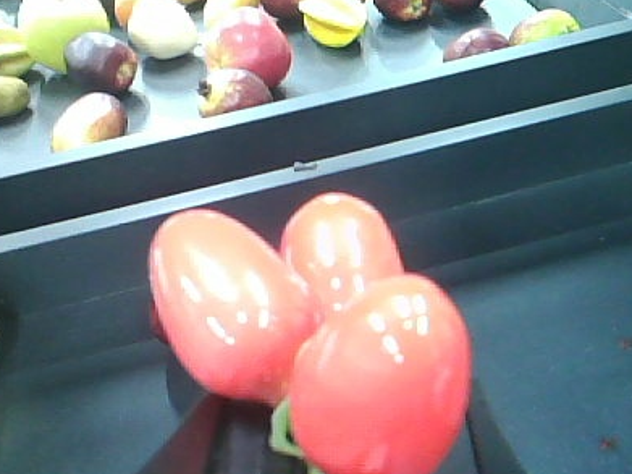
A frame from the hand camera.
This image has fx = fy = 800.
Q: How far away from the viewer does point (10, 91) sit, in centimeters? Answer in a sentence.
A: The camera is separated from point (10, 91) by 97.8cm.
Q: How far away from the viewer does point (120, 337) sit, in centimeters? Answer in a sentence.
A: The camera is separated from point (120, 337) by 66.9cm.
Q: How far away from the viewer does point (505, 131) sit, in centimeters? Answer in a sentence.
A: The camera is separated from point (505, 131) by 70.1cm.
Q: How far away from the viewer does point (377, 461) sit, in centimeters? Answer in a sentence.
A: The camera is separated from point (377, 461) by 9.2cm.
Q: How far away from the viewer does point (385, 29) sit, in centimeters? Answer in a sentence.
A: The camera is separated from point (385, 29) by 105.3cm.
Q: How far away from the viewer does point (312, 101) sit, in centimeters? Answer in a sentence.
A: The camera is separated from point (312, 101) by 78.4cm.
